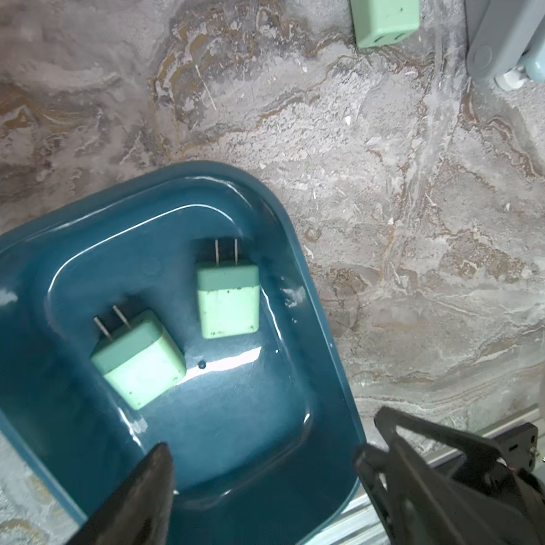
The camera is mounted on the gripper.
Find how much the mint green plug near [385, 19] is above or below the end effector axis, per the wrist camera.

0.138 m up.

In the left-right direction, how far is the mint green plug near [385, 19] from the fingers?

0.069 m right.

